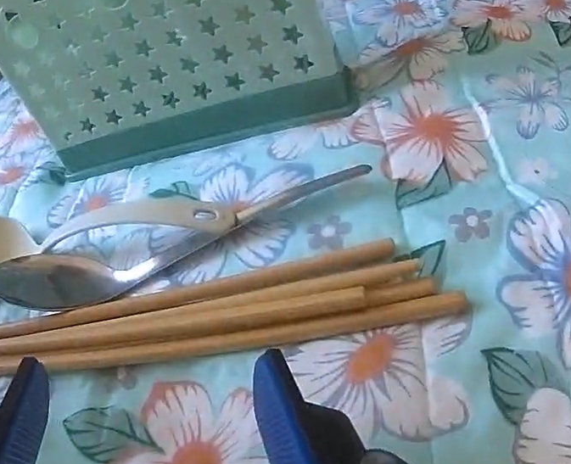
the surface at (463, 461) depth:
13.5 cm
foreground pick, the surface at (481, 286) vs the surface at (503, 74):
the surface at (481, 286)
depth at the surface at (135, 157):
29.1 cm
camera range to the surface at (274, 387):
10.8 cm
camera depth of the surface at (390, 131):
23.8 cm
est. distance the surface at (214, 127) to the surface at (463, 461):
20.7 cm
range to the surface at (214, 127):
27.6 cm
